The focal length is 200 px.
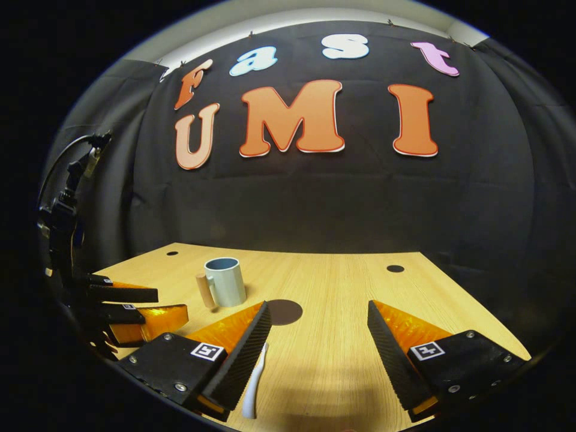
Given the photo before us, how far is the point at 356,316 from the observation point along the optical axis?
276 millimetres

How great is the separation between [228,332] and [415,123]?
2.121 ft

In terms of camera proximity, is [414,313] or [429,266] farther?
[429,266]

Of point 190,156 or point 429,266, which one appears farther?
point 190,156

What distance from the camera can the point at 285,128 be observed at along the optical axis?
553mm

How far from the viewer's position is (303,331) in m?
0.255

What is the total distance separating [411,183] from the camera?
1.541 ft

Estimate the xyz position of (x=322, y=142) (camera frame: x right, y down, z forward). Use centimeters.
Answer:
(9.6, -25.0, 52.9)

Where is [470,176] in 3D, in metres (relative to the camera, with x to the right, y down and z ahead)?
(0.549, -0.151, 0.377)

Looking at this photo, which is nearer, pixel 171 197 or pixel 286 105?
pixel 286 105

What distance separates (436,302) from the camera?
0.257 m

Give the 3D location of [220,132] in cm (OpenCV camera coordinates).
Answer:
(-27.0, -35.9, 64.0)

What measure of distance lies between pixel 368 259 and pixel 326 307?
277 mm

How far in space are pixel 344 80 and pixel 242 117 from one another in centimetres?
37.6

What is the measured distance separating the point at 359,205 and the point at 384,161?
0.171 m

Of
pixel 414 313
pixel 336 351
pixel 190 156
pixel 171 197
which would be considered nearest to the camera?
pixel 336 351

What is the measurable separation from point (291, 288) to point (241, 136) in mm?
571

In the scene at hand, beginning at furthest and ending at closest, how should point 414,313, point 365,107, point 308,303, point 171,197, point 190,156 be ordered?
point 171,197 > point 190,156 > point 365,107 > point 308,303 > point 414,313

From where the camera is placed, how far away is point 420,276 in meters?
0.367

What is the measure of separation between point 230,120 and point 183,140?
0.289 m

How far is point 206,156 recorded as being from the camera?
2.258 feet

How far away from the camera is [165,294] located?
1.166ft

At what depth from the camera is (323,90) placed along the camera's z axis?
0.479m
